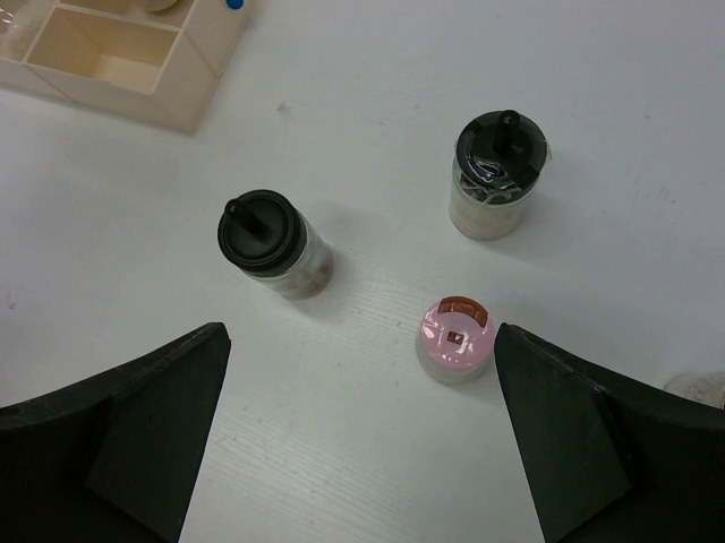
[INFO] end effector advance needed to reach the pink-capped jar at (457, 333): 7.3 centimetres
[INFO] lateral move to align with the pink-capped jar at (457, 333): Right by 6.1 centimetres
